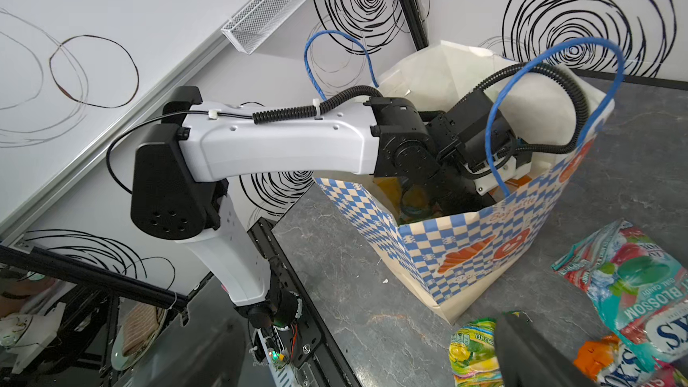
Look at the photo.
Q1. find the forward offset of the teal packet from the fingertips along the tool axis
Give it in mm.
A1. 138 millimetres

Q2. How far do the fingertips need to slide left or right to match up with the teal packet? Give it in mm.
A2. right: 331 millimetres

